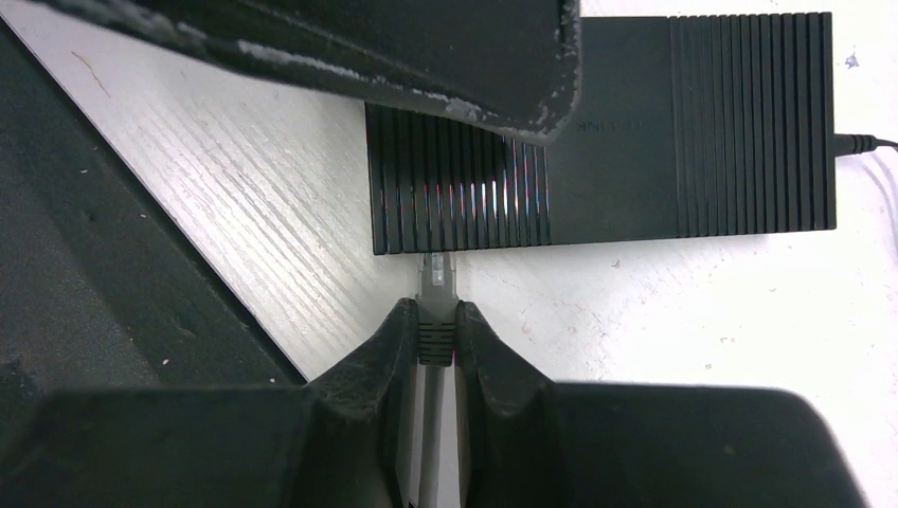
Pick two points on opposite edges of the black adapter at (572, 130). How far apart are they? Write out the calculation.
Physical span ≈ 13.7 cm
Endpoints: (368, 142), (832, 116)
Apparent span = sqrt((832 - 368)^2 + (142 - 116)^2) = 465 px
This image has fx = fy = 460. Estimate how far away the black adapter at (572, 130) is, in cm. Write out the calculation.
Depth = focal length * physical span / apparent span = 460 * 13.7 / 465 = 13.6 cm
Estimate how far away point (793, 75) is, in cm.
13.5
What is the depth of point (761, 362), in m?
0.166
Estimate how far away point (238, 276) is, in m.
0.150
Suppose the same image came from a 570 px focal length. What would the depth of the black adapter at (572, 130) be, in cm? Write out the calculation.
Depth = focal length * physical span / apparent span = 570 * 13.7 / 465 = 16.8 cm
